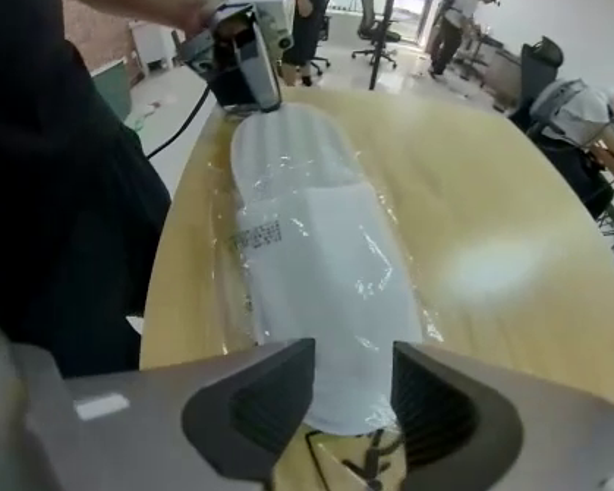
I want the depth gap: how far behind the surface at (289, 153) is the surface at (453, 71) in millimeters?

2420 mm

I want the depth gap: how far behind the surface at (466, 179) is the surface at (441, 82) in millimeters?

2019 mm

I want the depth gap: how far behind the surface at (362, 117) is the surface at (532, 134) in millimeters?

513 mm

